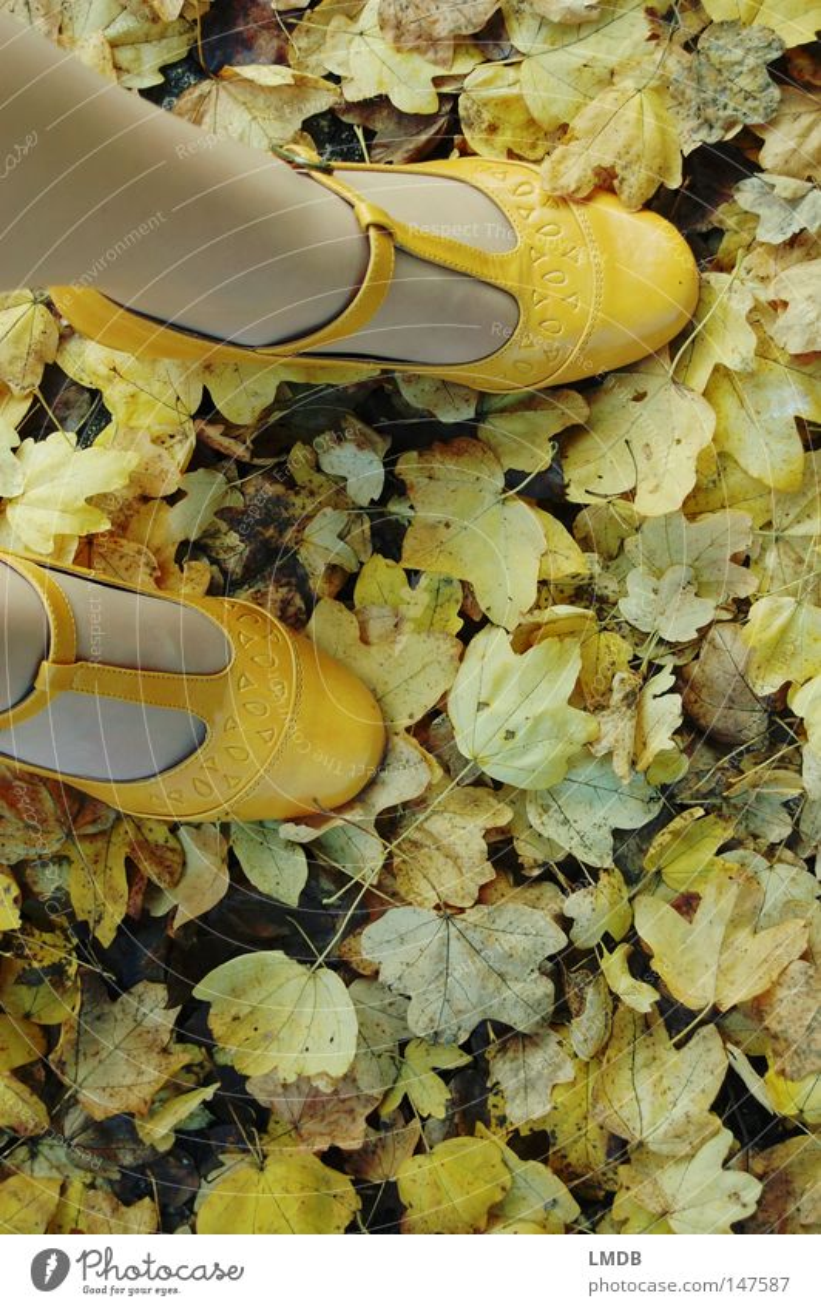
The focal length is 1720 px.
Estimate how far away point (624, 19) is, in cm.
68.7
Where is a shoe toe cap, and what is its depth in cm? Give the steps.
Location: (636, 284)
Opposite edges: (630, 363), (641, 212)
Apparent size = sqrt((641 - 630)^2 + (363 - 212)^2) = 151 px
True size ≈ 5.9 cm
Distance = focal length * true size / apparent size = 1720 * 5.9 / 151 = 67.2 cm
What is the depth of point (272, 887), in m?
0.730
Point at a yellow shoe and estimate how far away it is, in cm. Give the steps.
Location: (551, 278)
Opposite edges: (65, 315), (695, 269)
Apparent size = sqrt((695 - 65)^2 + (315 - 269)^2) = 632 px
True size ≈ 24.6 cm
Distance = focal length * true size / apparent size = 1720 * 24.6 / 632 = 66.9 cm
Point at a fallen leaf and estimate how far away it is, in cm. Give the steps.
Location: (466, 966)
Opposite edges: (364, 954), (548, 979)
Apparent size = sqrt((548 - 364)^2 + (979 - 954)^2) = 186 px
True size ≈ 7.6 cm
Distance = focal length * true size / apparent size = 1720 * 7.6 / 186 = 70.3 cm
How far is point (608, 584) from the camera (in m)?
0.705
